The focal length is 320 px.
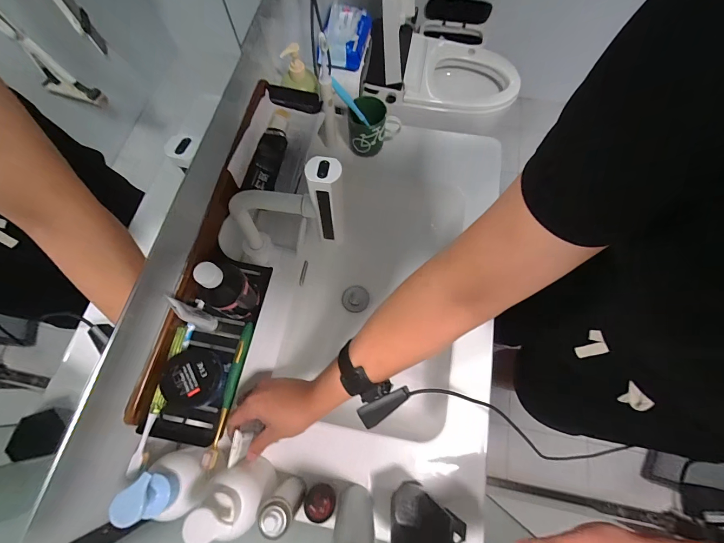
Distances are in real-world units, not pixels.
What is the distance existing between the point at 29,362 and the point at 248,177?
150.6cm

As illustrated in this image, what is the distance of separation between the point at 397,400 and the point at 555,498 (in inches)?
47.07

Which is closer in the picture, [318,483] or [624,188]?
[624,188]

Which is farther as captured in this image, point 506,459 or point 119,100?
point 119,100

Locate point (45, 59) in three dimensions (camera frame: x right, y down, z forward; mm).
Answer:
(-1173, -784, 1190)

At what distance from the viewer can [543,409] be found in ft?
2.453

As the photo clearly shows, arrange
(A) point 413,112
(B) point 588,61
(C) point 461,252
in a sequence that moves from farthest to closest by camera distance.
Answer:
(B) point 588,61, (A) point 413,112, (C) point 461,252

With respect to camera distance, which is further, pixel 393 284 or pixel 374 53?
pixel 374 53

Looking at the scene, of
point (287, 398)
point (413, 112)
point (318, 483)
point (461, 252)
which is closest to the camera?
point (461, 252)

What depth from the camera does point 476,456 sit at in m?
0.517

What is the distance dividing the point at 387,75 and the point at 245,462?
1367 millimetres

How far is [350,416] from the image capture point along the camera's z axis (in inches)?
21.72

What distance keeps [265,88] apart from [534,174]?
0.497 metres

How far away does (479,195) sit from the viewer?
2.352 feet

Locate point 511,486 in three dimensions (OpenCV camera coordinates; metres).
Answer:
(0.553, 0.795, 1.187)

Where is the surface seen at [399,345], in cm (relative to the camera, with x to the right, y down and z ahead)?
(4.3, 8.5, 37.1)

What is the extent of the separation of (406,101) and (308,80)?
84.6cm

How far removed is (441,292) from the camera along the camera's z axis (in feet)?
1.107

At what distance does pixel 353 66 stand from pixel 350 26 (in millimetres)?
114

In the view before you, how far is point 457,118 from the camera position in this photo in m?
1.393

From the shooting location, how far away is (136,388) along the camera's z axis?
412 millimetres

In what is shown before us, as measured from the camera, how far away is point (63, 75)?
1.248 m

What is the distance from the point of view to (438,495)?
51.2 centimetres
